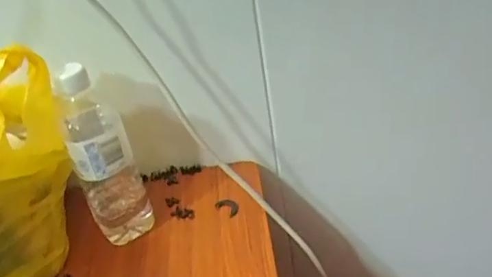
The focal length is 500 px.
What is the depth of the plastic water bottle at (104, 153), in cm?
54.6
